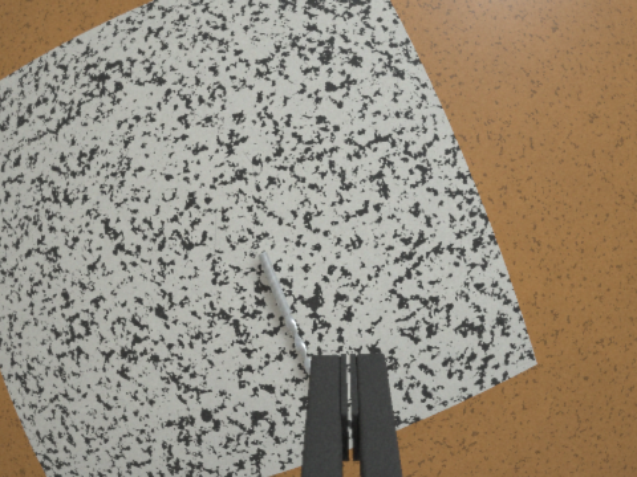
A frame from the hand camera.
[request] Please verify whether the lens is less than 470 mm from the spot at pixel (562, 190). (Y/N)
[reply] Y
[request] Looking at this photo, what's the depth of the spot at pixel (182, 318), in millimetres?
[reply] I'd estimate 181 mm.
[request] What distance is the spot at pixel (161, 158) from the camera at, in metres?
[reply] 0.186 m from the camera.
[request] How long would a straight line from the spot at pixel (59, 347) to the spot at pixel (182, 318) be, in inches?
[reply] Straight line: 2.6 in.
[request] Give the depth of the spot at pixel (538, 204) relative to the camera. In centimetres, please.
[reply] I'd say 18.8 cm.
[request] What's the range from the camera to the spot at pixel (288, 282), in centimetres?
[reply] It's roughly 18.3 cm from the lens.
